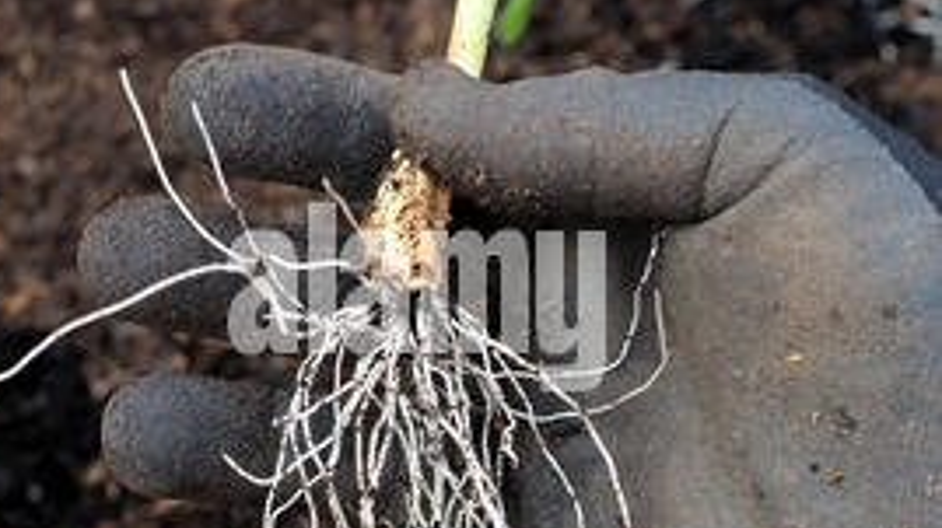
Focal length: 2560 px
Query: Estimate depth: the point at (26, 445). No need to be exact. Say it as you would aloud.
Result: forty-nine centimetres
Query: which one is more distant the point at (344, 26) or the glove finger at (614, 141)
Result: the point at (344, 26)
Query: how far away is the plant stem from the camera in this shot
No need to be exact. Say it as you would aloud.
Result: forty-one centimetres
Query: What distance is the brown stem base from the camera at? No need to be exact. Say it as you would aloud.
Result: forty-one centimetres
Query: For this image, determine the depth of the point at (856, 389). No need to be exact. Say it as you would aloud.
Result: thirty-nine centimetres
